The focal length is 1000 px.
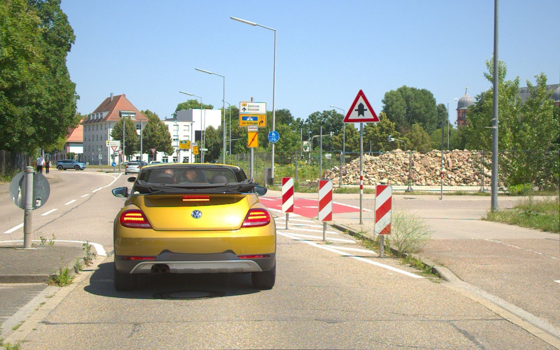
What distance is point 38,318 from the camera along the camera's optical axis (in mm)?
9437

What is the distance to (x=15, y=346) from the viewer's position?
803 cm

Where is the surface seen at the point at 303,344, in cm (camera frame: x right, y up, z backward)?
(21, -138, -802)

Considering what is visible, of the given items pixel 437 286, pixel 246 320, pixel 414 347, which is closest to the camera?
pixel 414 347

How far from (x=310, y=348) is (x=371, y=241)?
10076mm

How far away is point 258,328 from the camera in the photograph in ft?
29.3

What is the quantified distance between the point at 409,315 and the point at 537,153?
38064 mm

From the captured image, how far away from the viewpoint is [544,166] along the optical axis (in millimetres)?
45677

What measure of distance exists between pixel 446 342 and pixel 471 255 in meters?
6.73

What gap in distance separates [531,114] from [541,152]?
2.06m

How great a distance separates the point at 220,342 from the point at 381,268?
6.08m

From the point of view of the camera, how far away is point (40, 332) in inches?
346

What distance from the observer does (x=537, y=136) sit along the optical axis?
4554 cm

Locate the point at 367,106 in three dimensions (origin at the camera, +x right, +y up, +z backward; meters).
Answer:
(1.97, 1.42, -22.03)

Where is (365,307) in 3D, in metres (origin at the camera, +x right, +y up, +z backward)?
(0.88, -1.36, -10.04)

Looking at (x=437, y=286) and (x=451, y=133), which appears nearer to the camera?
(x=437, y=286)

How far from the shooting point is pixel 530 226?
2098 cm

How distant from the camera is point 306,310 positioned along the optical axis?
32.4 ft

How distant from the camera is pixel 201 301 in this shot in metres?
10.3

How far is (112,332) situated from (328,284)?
3681 mm

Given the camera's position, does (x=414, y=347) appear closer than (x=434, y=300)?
Yes

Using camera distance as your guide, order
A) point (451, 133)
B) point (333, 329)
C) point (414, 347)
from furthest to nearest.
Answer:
1. point (451, 133)
2. point (333, 329)
3. point (414, 347)

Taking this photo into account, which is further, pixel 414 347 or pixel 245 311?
pixel 245 311
